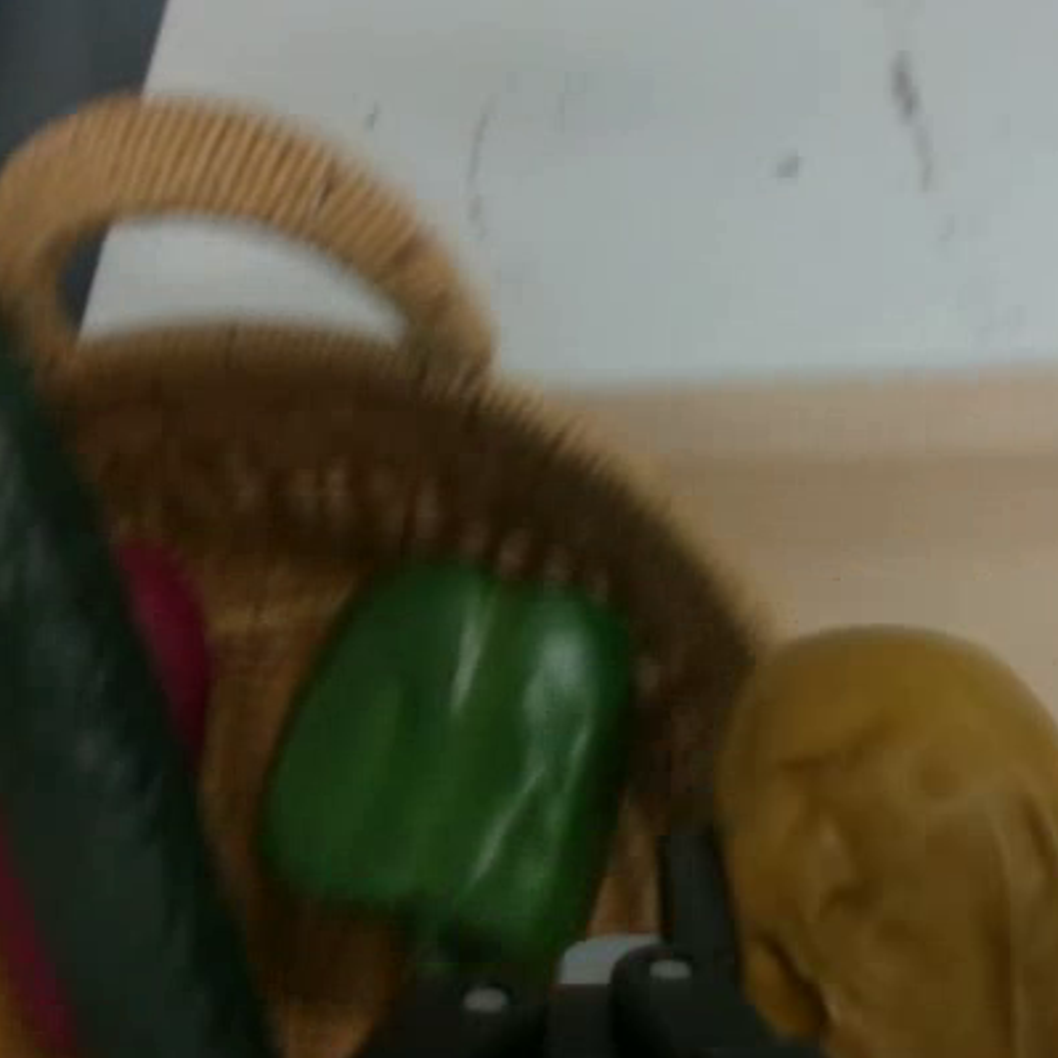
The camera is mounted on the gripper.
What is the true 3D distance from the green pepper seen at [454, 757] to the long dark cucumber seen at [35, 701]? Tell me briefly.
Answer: 3.0 inches
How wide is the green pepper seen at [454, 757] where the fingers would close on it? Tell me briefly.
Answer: About 2.6 inches, judging by the image.
